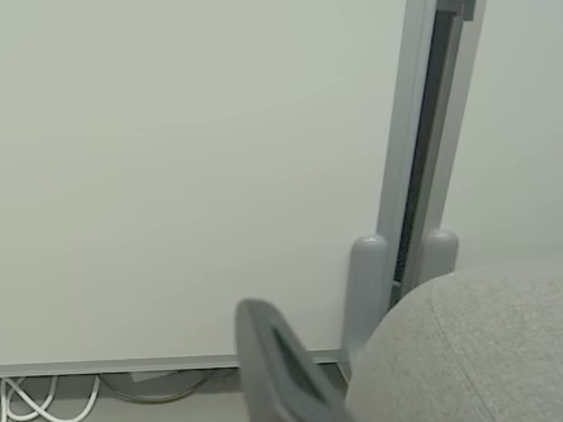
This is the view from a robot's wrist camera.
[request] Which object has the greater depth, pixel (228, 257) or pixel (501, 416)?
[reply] pixel (228, 257)
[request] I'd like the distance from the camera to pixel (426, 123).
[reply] about 72.0 cm
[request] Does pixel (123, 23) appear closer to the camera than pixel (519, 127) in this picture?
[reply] yes
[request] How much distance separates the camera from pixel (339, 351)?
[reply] about 82.1 cm
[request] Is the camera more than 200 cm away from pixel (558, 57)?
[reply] no
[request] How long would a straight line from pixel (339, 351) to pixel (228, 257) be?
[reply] about 20.4 cm
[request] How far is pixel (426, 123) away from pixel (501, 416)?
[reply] about 42.1 cm
